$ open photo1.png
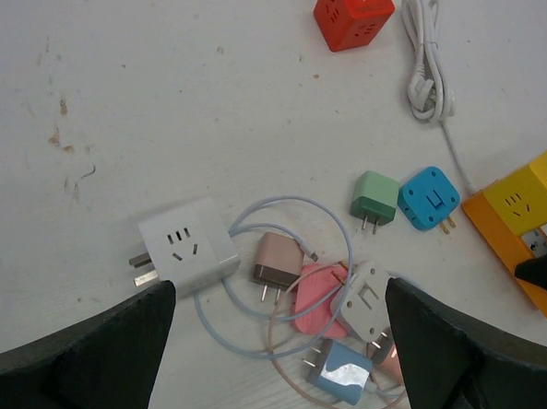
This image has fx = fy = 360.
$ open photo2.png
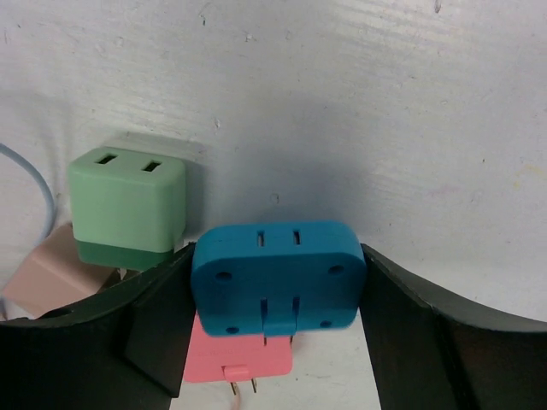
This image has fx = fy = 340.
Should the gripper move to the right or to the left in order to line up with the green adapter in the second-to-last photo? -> Right.
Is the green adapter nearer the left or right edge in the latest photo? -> Left.
